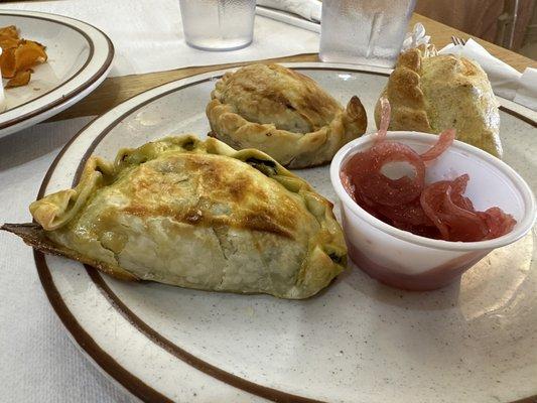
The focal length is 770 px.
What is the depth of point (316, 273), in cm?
27.8
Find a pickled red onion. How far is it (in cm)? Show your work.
Position in the image: (413, 192)
Opposite edges: (353, 156), (500, 235)
Size in the image = sqrt((500 - 353)^2 + (235 - 156)^2) = 167 px
Actual size ≈ 6.3 cm
Depth = focal length * actual size / size in the image = 770 * 6.3 / 167 = 29.0 cm
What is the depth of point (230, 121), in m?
0.353
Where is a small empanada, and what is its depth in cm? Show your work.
Position in the image: (282, 115)
Opposite edges: (212, 99), (363, 133)
Size in the image = sqrt((363 - 212)^2 + (133 - 99)^2) = 155 px
Actual size ≈ 7.2 cm
Depth = focal length * actual size / size in the image = 770 * 7.2 / 155 = 35.8 cm
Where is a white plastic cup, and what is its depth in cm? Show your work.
Position in the image: (423, 251)
Opposite edges: (349, 245), (526, 184)
Size in the image = sqrt((526 - 349)^2 + (245 - 184)^2) = 187 px
Actual size ≈ 6.9 cm
Depth = focal length * actual size / size in the image = 770 * 6.9 / 187 = 28.4 cm
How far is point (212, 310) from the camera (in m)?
0.275
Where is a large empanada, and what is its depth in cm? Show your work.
Position in the image: (193, 220)
Opposite edges: (3, 226), (342, 235)
Size in the image = sqrt((342 - 3)^2 + (235 - 226)^2) = 339 px
Actual size ≈ 12.3 cm
Depth = focal length * actual size / size in the image = 770 * 12.3 / 339 = 27.9 cm
